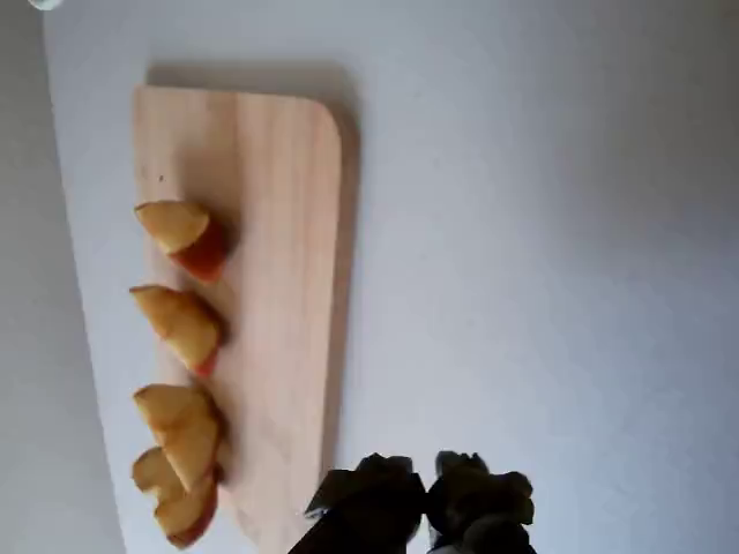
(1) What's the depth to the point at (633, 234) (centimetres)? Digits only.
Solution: 9.1
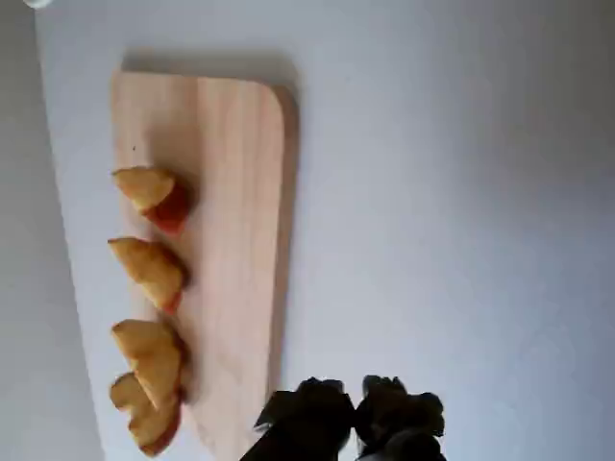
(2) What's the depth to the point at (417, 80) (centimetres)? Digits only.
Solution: 10.1
